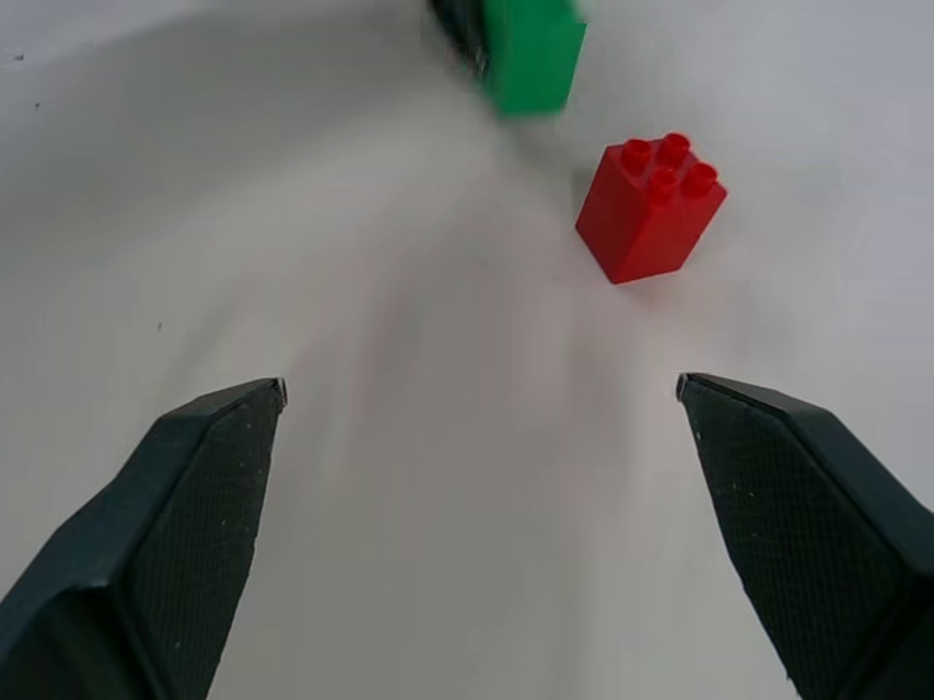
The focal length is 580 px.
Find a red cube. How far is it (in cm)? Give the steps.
Location: (653, 197)
Endpoints: (604, 271), (686, 140)
Size in the image = √((686 - 604)² + (271 - 140)²) = 155 px
True size ≈ 5.0 cm
Distance = focal length × true size / size in the image = 580 × 5.0 / 155 = 18.7 cm
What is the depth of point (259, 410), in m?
0.091
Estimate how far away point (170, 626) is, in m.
0.062
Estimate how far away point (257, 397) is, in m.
0.091
